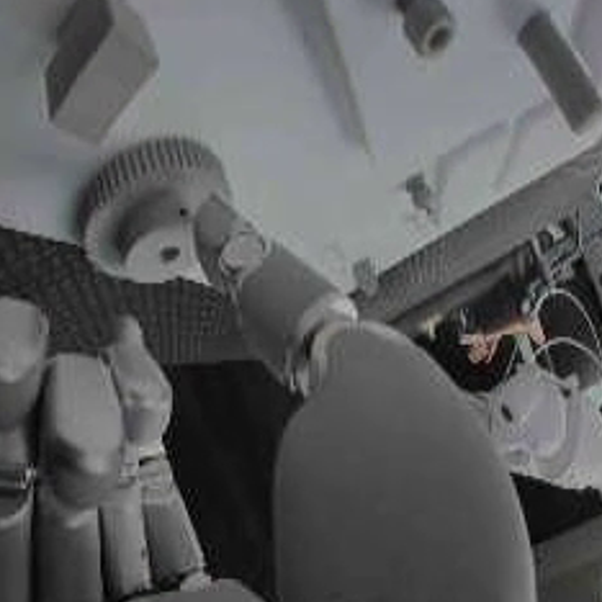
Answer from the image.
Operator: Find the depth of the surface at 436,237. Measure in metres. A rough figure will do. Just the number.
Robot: 0.38
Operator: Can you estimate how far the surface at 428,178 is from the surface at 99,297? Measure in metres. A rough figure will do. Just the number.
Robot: 0.22
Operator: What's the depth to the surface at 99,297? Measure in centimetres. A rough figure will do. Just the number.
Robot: 18
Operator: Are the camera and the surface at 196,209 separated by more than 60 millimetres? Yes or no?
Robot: Yes
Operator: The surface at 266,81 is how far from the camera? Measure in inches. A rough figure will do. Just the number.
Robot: 4
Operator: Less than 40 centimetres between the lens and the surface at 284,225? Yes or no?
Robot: Yes
